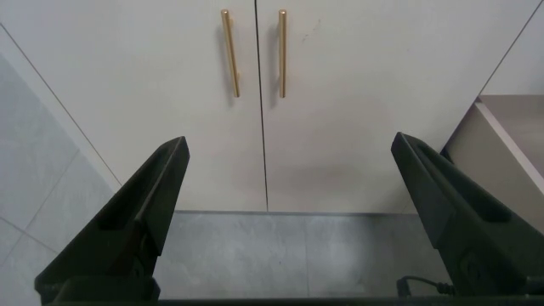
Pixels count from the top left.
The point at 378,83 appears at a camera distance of 49 centimeters.
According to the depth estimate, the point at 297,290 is 76 centimeters from the camera.
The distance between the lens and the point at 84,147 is 64 centimeters.
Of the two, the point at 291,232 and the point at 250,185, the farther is the point at 291,232.
